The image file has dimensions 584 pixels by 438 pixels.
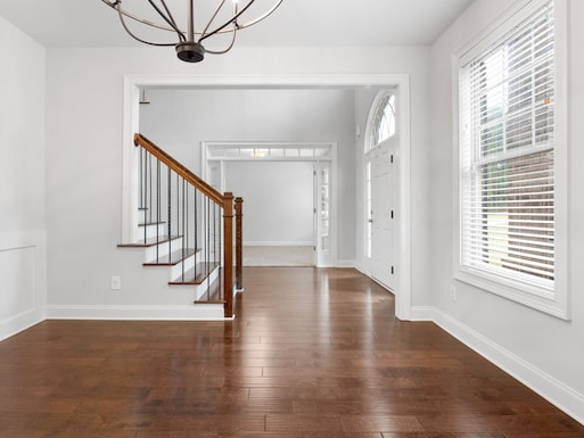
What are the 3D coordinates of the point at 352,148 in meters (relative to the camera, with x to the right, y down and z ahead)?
(1.06, -1.26, 6.49)

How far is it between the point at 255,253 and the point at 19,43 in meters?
6.23

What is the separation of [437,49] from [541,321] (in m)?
2.41

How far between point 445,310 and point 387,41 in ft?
8.06

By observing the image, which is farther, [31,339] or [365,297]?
[365,297]

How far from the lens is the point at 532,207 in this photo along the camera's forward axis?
2.21 m

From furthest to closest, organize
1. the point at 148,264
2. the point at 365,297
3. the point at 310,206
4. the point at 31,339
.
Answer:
the point at 310,206 > the point at 365,297 > the point at 148,264 > the point at 31,339

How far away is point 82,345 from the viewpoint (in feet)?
8.74

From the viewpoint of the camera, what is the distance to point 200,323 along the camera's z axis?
10.6 feet

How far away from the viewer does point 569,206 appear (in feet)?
6.26

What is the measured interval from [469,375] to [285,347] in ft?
3.94

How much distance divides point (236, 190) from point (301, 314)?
22.6 ft

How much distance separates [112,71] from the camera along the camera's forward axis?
329cm

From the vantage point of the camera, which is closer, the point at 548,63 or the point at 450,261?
the point at 548,63

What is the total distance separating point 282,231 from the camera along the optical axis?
10.1 m

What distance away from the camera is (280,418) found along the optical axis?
1781mm

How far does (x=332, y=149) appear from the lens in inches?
255

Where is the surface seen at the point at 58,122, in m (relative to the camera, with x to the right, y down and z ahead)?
(-2.22, -0.92, 3.27)

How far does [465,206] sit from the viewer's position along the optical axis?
295 centimetres

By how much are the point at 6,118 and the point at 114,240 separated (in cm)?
132

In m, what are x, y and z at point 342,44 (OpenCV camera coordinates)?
(0.46, -1.62, 3.35)

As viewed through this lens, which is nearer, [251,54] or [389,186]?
[251,54]

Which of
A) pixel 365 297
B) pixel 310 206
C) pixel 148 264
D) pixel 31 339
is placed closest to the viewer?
pixel 31 339
